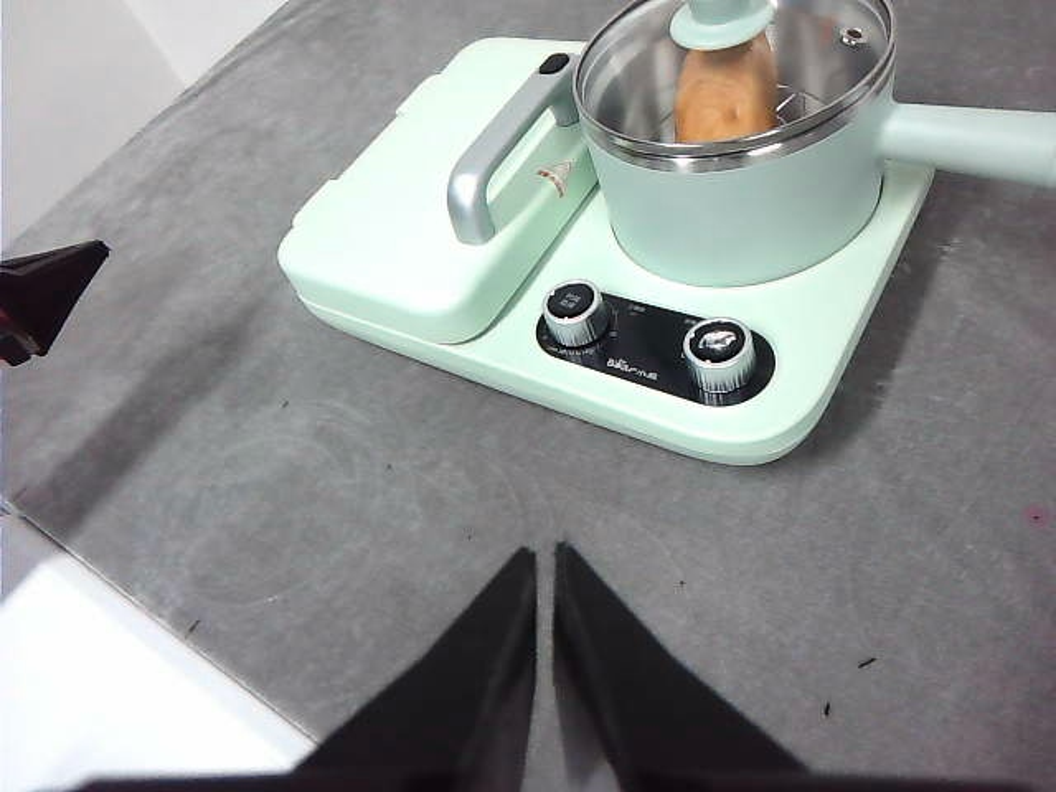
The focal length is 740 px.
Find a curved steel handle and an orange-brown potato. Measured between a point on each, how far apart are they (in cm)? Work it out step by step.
Curved steel handle: at (548, 89), depth: about 43.4 cm
Orange-brown potato: at (728, 86), depth: about 37.2 cm
Difference across the image: about 9.2 cm
Depth difference = 43.4 - 37.2 = 6.2 cm
Straight-line distance = sqrt(difference across the image^2 + depth difference^2) = sqrt(9.2^2 + 6.2^2) = 11.1 cm
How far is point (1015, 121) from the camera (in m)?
0.33
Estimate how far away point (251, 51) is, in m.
0.90
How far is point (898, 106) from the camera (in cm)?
35.4
